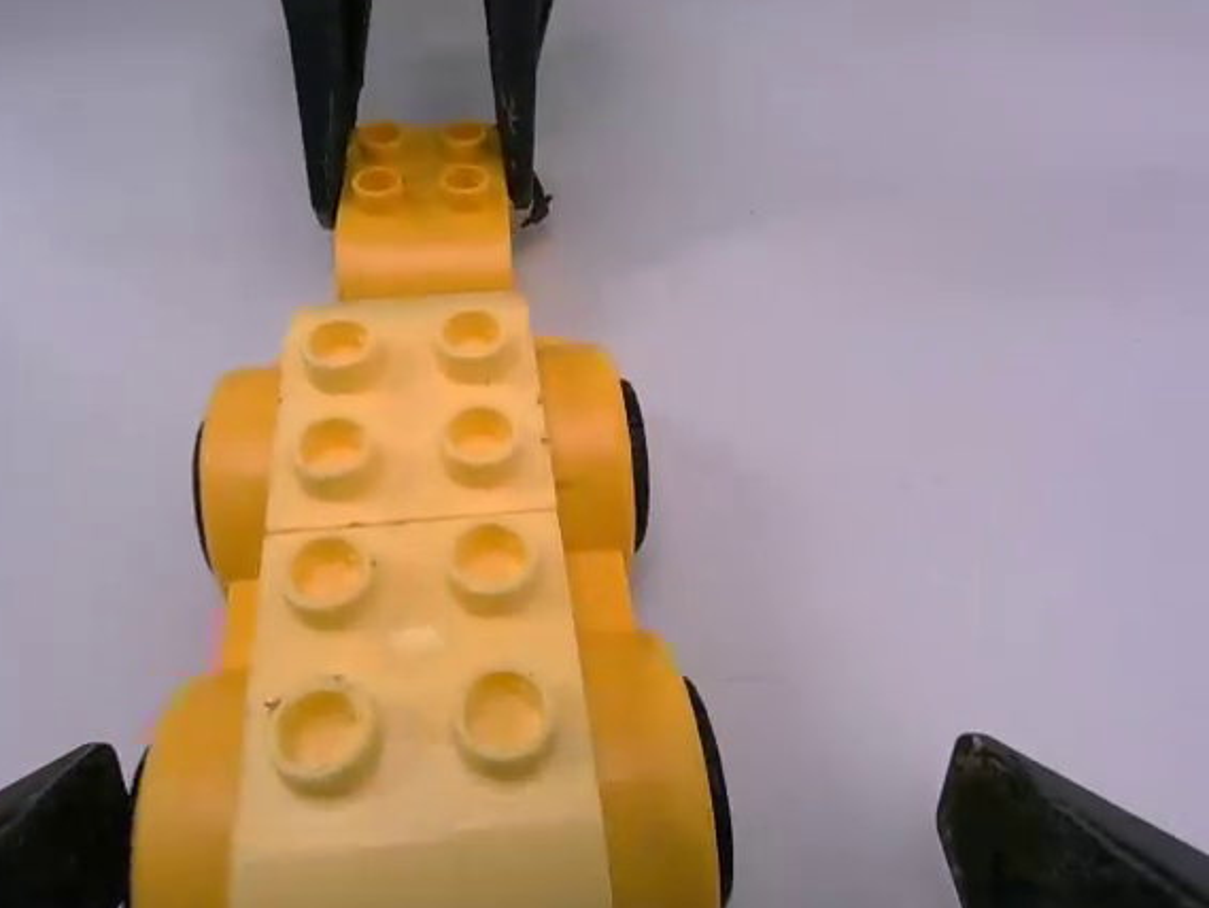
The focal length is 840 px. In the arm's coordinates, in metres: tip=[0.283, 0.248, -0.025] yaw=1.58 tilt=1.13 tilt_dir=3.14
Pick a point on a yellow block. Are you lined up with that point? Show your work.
Yellow block: at (423, 222)
Where the gripper would land if it went straight down: (537, 787)
Gap right in the picture ≈ -0.020 m
Gap up in the picture ≈ 0.097 m
Picture right, in the arm's axes = (cos(yaw), sin(yaw)) = (cos(1.58), sin(1.58)) = (-0.009, 1.000)
Picture up, in the arm's axes = (-sin(yaw), cos(yaw)) = (-1.000, -0.009)
Move = gap right × picture right + gap up × picture up = -0.020 × (-0.009, 1.000) + 0.097 × (-1.000, -0.009) = (-0.097, -0.021) m
New position = tip + move = (0.283, 0.248) + (-0.097, -0.021) = (0.186, 0.227) m
Distance to move = √((-0.097)² + (-0.021)²) = 0.099 m
Lined up (within 0.02 m)? 0.099 ≥ 0.02, so no
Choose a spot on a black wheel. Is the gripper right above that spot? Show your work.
Black wheel: at (629, 396)
Where the gripper would land if it went straight down: (537, 787)
Gap right in the picture ≈ 0.012 m
Gap up in the picture ≈ 0.049 m
Picture right, in the arm's axes = (cos(yaw), sin(yaw)) = (cos(1.58), sin(1.58)) = (-0.009, 1.000)
Picture up, in the arm's axes = (-sin(yaw), cos(yaw)) = (-1.000, -0.009)
Move = gap right × picture right + gap up × picture up = 0.012 × (-0.009, 1.000) + 0.049 × (-1.000, -0.009) = (-0.049, 0.012) m
New position = tip + move = (0.283, 0.248) + (-0.049, 0.012) = (0.234, 0.260) m
Distance to move = √((-0.049)² + 0.012²) = 0.050 m
Lined up (within 0.02 m)? 0.050 ≥ 0.02, so no
